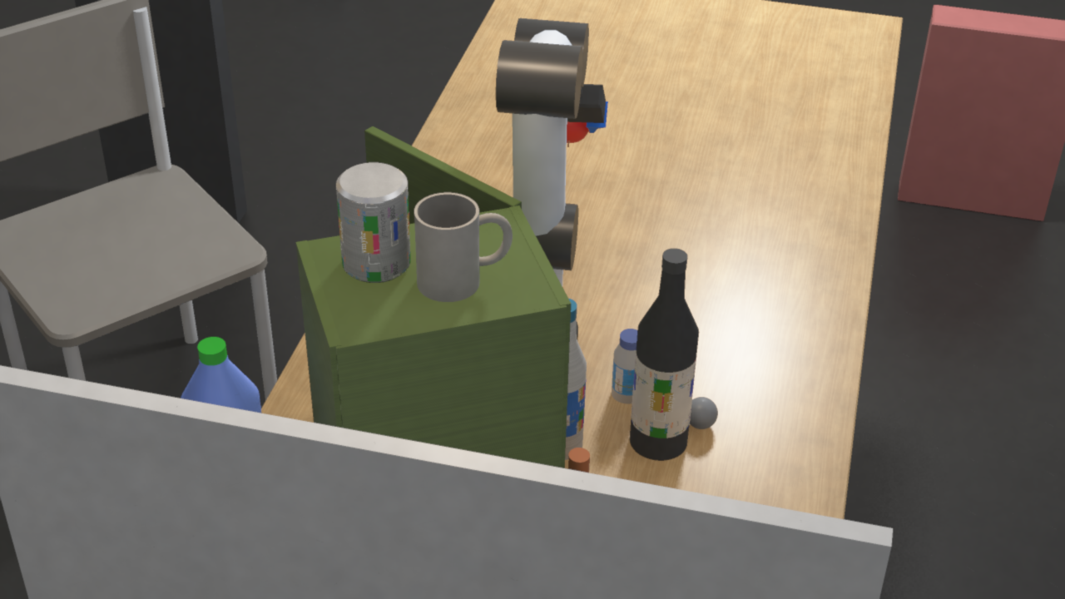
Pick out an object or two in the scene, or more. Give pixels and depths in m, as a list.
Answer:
- bottle (624, 366): 2.036 m
- ball (703, 413): 2.009 m

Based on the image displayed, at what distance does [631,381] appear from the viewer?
2.050 metres

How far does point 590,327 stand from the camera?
220.2 centimetres

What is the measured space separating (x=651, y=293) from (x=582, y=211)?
0.228m

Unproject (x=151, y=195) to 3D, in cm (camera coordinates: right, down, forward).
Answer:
(-76.3, -20.9, 308.4)

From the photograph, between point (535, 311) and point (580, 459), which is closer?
point (535, 311)

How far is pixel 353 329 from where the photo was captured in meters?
1.585

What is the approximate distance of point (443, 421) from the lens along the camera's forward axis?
166.6 centimetres

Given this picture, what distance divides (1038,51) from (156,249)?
2061 mm

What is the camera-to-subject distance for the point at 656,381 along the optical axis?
1.909 metres

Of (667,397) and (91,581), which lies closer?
(91,581)

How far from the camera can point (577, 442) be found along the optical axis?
6.500ft

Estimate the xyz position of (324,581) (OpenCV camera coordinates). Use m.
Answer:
(-0.188, 0.255, 1.392)

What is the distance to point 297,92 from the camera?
4.301 metres

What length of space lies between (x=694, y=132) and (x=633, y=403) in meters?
0.785

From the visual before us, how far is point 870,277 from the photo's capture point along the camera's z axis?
90.76 inches

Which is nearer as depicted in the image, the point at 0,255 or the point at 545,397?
the point at 545,397

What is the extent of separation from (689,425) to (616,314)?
27.9 cm
